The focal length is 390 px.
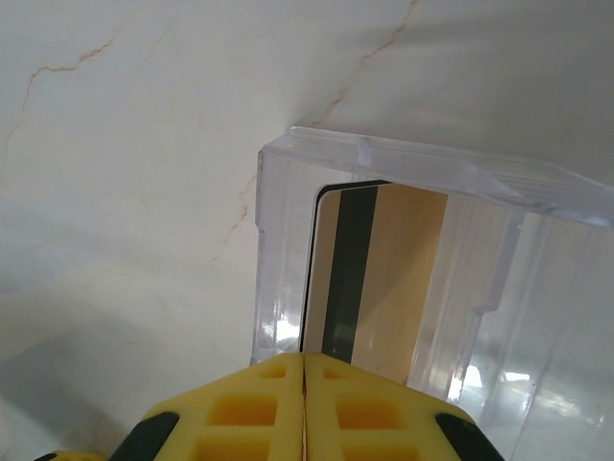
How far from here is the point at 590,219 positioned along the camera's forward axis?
116mm

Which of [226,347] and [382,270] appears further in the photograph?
[226,347]

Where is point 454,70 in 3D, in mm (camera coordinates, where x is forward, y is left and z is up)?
(123, -46, 50)

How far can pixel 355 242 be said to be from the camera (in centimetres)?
10.2

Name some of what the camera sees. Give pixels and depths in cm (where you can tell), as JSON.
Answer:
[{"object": "pale yellow credit card", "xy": [383, 270], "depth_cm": 11.6}, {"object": "clear plastic stand", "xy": [502, 191]}]

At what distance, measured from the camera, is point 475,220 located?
0.130m

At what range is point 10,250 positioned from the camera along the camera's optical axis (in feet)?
0.932

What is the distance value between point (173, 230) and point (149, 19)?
0.098 meters

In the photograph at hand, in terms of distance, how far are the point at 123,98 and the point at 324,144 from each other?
112mm

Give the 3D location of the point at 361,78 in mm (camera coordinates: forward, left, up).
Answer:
(136, -19, 53)

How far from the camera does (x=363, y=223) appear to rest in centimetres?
10.2

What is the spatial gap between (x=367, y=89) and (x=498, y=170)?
51 mm

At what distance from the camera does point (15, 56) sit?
0.223m

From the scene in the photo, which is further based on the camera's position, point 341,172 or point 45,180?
point 45,180

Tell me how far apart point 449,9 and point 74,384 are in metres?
0.335

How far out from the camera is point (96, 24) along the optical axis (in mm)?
188

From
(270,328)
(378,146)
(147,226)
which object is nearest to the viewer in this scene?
(378,146)

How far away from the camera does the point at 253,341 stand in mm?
192
